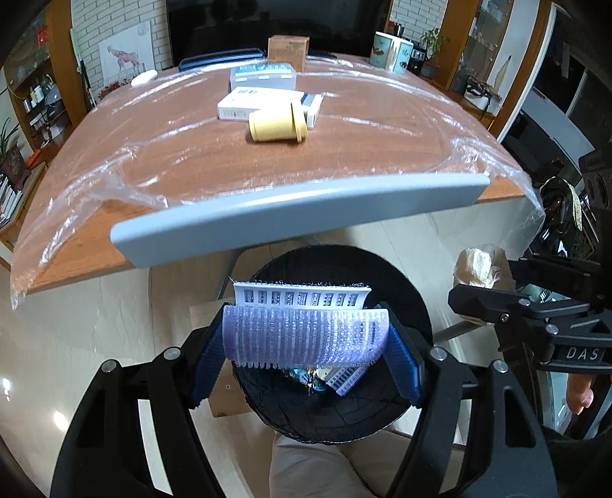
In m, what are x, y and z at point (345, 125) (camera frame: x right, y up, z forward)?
(0.040, 0.121, 0.202)

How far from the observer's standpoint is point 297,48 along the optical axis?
24.9 centimetres

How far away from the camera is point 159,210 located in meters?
0.132

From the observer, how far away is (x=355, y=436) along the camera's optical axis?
7.08 inches

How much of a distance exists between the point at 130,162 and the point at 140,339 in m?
0.918

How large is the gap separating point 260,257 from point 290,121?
829mm

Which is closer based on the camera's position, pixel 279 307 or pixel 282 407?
pixel 279 307

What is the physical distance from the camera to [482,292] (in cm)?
9.9

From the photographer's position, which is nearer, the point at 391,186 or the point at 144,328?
the point at 391,186

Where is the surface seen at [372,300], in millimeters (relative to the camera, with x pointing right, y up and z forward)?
(95, -68, 313)

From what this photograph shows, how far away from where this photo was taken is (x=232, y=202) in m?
0.116

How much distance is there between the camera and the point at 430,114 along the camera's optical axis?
0.253 m

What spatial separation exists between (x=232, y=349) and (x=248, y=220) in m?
0.068

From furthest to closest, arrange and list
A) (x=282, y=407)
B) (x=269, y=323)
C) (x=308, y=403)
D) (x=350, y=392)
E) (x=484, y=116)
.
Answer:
(x=484, y=116)
(x=350, y=392)
(x=308, y=403)
(x=282, y=407)
(x=269, y=323)

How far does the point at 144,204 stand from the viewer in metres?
0.134

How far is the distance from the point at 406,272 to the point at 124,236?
1109 mm

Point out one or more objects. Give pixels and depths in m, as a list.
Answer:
- table (191, 161): 0.160 m
- yellow cup (277, 125): 0.158 m
- purple blister strip (302, 337): 0.090 m
- black bin (406, 303): 0.277 m

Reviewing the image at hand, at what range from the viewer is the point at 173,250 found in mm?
125
